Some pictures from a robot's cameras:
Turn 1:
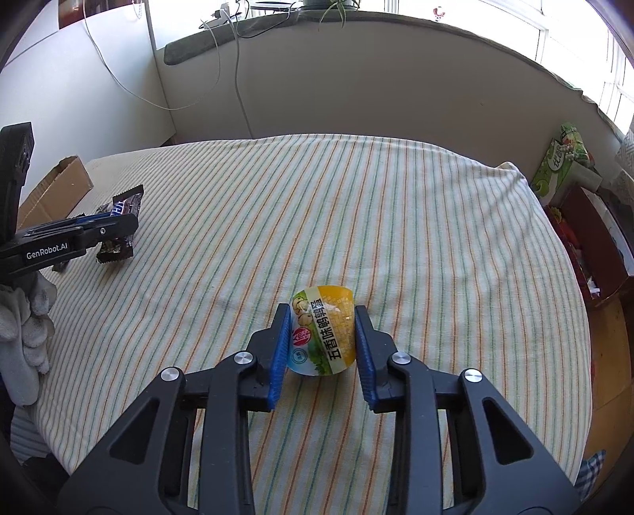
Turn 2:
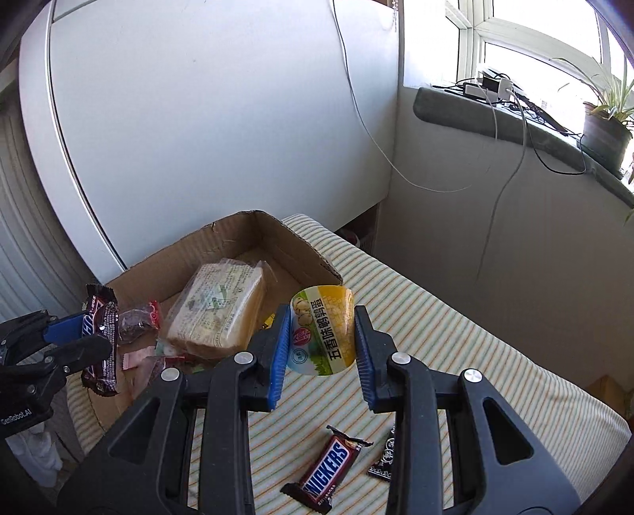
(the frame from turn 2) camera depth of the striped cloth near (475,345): 203 millimeters.
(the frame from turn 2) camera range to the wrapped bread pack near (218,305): 205 millimeters.
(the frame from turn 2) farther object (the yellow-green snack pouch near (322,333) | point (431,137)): Point (431,137).
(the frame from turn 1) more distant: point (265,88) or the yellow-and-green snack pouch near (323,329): Point (265,88).
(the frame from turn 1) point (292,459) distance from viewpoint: 83 millimeters.
